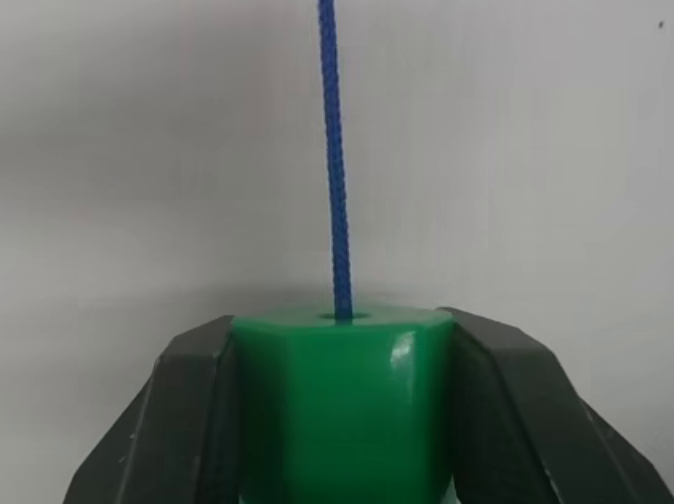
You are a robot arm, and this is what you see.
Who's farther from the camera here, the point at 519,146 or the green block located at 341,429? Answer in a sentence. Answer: The farther one is the point at 519,146.
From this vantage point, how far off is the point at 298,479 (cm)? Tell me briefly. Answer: Estimated at 8.1 centimeters.
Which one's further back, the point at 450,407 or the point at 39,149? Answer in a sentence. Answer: The point at 39,149 sits farther back.
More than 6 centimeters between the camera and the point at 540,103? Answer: yes
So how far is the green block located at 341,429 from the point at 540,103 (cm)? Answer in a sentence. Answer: That's roughly 6.5 centimeters.
